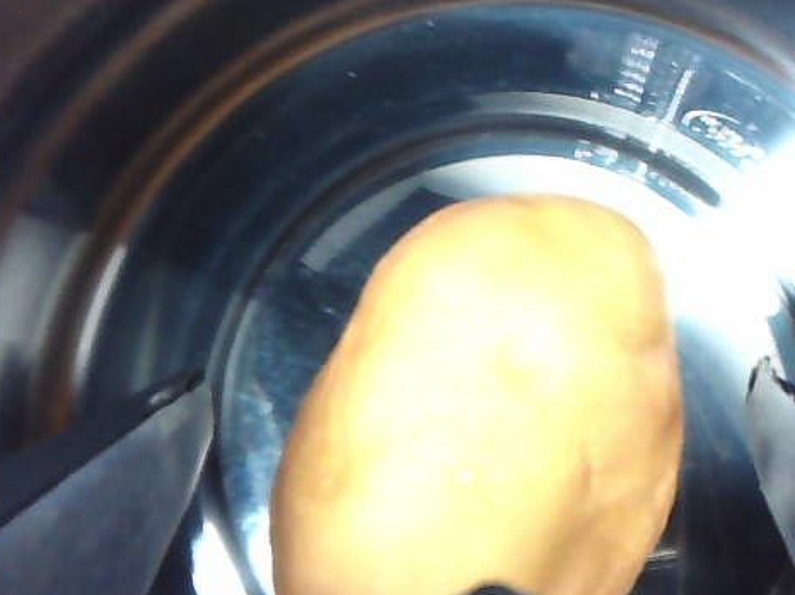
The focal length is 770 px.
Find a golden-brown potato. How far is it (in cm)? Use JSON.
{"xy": [485, 411], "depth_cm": 10.0}
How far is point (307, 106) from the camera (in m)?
0.159
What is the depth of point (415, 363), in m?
0.103
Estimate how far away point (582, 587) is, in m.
0.101
